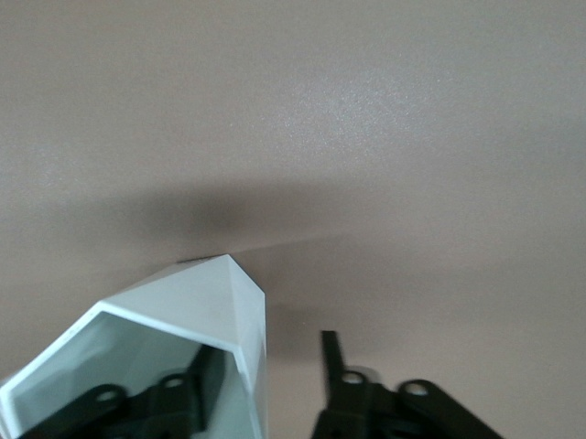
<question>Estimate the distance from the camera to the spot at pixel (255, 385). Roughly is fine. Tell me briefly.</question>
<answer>The spot at pixel (255, 385) sits 0.13 metres from the camera.</answer>
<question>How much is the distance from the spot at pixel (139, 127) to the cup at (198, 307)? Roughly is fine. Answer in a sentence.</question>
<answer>The straight-line distance between the spot at pixel (139, 127) and the cup at (198, 307) is 0.10 metres.</answer>
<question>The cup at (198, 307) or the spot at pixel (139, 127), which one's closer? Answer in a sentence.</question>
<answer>Comparing the spot at pixel (139, 127) with the cup at (198, 307), the nearer to the camera is the cup at (198, 307).</answer>
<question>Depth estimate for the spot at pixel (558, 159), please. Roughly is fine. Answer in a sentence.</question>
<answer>From the look of it, the spot at pixel (558, 159) is 0.19 metres from the camera.</answer>
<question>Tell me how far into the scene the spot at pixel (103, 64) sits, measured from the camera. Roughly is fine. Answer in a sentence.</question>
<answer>The distance from the camera to the spot at pixel (103, 64) comes out to 0.18 metres.</answer>
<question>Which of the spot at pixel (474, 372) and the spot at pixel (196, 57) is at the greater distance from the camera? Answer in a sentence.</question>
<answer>For the spot at pixel (474, 372) versus the spot at pixel (196, 57), the deeper object is the spot at pixel (474, 372).</answer>
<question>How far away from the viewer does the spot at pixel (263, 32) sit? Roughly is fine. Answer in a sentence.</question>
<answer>The camera is separated from the spot at pixel (263, 32) by 0.18 metres.</answer>
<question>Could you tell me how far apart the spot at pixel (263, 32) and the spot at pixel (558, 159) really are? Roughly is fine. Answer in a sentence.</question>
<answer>A string stretched from the spot at pixel (263, 32) to the spot at pixel (558, 159) would measure 0.17 metres.</answer>
